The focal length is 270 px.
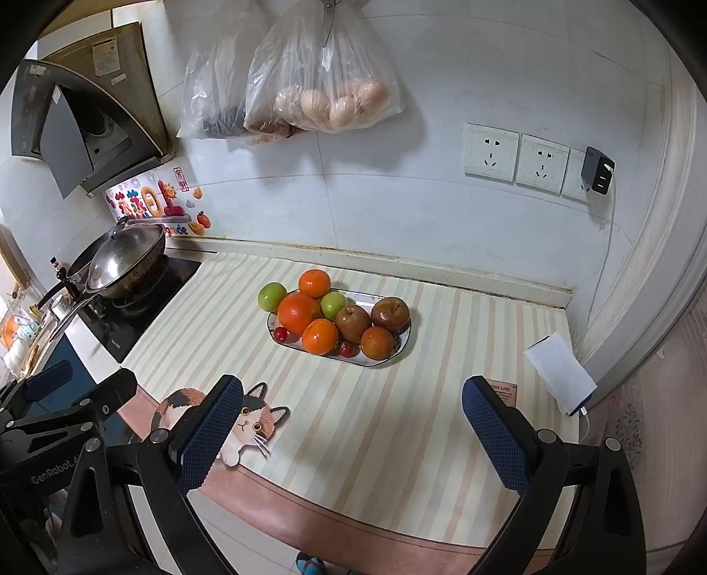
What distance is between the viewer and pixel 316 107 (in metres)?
0.314

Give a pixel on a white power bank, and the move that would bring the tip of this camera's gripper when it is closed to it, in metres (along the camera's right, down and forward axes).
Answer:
(559, 374), offset (0.368, 0.095, 0.240)

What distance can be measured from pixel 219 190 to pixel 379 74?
0.512 m

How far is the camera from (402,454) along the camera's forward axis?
1.142 ft

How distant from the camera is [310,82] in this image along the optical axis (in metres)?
0.293

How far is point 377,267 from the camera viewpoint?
0.612 m

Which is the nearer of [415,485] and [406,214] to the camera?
[415,485]

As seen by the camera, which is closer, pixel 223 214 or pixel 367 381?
pixel 367 381

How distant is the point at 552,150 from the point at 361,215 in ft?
1.284

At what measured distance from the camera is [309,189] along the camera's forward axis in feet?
1.757

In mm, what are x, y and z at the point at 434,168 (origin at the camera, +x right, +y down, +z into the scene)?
(140, -225, 414)

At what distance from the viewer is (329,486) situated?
0.324 m

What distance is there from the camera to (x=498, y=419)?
0.080 metres

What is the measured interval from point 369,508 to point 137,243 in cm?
82.8

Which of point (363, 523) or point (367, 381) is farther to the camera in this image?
point (367, 381)

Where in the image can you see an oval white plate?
(405,336)

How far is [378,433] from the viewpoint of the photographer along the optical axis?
0.375 m

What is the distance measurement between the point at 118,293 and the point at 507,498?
96.4 cm

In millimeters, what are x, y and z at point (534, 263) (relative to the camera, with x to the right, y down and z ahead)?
(368, -74, 459)
